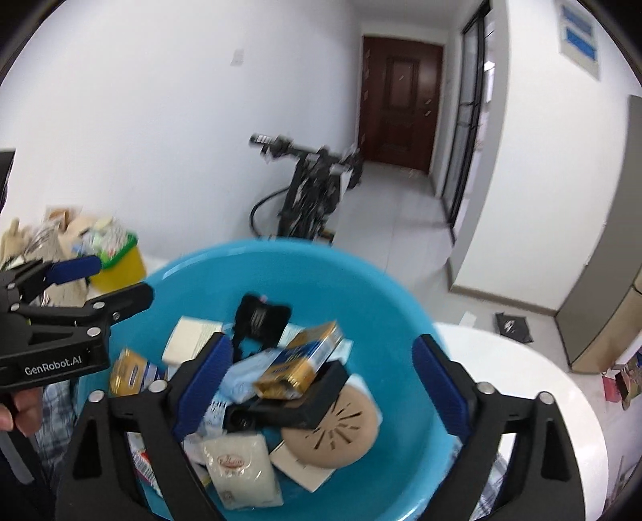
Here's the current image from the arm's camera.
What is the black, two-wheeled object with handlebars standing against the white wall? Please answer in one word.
Bicycle

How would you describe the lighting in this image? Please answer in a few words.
Bright and fairly even

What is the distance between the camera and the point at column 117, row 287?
0.326 m

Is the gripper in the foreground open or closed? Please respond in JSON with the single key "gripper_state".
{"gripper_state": "open"}

